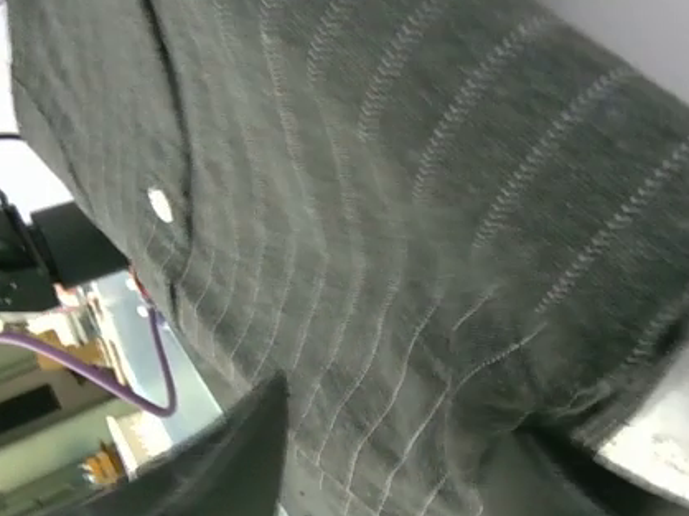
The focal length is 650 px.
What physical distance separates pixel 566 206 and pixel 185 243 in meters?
0.16

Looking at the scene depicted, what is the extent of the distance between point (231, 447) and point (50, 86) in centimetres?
19.5

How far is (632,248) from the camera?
0.08 meters

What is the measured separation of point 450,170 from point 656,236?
0.102ft

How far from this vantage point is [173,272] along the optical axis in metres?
0.23

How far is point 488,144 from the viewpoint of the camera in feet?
0.30

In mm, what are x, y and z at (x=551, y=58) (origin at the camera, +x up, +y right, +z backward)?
(27, 28, -87)

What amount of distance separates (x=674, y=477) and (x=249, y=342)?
131 mm

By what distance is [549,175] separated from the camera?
8.8 centimetres

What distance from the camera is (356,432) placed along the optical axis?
181 mm

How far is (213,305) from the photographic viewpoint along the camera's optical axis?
0.22 metres

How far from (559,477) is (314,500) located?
0.32 metres

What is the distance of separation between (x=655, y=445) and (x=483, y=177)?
84 mm

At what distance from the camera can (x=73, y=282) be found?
1.558 ft

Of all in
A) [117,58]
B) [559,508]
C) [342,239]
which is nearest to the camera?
[559,508]

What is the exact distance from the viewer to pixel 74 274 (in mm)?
473

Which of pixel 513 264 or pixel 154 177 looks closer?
pixel 513 264

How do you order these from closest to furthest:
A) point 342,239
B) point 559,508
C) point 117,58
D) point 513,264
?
point 559,508
point 513,264
point 342,239
point 117,58

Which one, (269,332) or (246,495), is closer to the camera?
(246,495)

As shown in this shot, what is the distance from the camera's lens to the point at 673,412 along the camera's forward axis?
0.13 metres

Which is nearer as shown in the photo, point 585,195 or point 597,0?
point 585,195

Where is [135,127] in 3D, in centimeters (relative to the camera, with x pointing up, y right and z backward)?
(4.2, -6.7, -21.5)

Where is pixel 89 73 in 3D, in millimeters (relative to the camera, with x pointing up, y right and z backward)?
(60, -83, -221)
